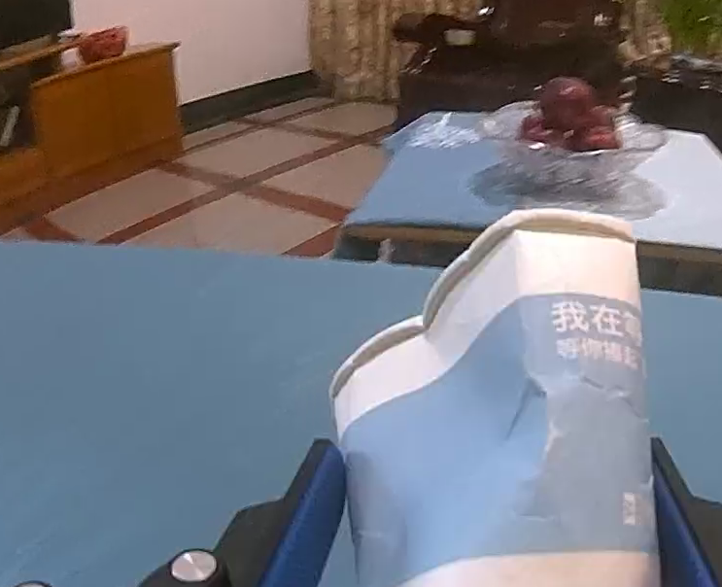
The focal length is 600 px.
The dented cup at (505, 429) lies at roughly 3.4 inches from the camera.
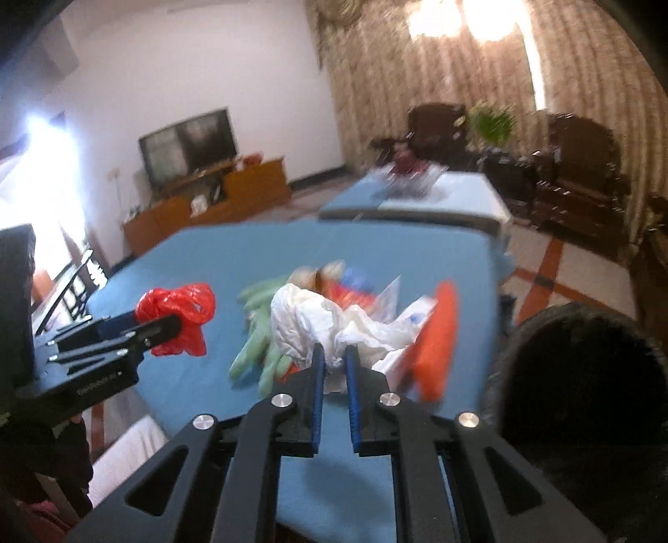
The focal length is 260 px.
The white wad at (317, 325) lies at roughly 5.1 inches from the camera.
